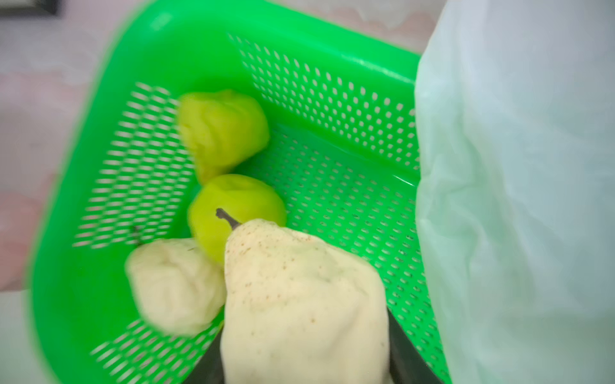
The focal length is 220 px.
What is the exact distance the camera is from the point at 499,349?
86 mm

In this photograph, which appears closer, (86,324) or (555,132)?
(555,132)

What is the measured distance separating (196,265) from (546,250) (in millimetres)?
204

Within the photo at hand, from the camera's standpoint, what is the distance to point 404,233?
0.606 ft

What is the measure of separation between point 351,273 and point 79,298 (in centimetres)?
22.1

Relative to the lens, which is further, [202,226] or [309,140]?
[309,140]

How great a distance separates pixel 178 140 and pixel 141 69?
0.058 meters

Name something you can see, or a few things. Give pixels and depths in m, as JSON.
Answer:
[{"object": "lumpy yellow-green pear", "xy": [223, 129], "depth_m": 0.158}, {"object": "bright green perforated plastic basket", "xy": [332, 84], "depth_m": 0.131}, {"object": "blurred cream pear", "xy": [173, 286], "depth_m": 0.164}, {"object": "smooth glossy green pear", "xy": [233, 206], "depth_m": 0.150}]

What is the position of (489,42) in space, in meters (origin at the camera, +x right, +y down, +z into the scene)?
(0.065, -0.048, 0.076)

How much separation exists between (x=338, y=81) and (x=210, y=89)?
0.119 meters

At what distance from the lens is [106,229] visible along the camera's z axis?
0.176m

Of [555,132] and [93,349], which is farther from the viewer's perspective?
[93,349]

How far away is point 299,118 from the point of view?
0.646ft

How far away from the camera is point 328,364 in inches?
2.26

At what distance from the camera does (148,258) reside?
0.572 feet

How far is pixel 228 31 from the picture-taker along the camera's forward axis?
0.454 ft

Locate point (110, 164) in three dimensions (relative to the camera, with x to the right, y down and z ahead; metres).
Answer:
(-0.145, -0.016, 0.161)

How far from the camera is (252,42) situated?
0.445 ft
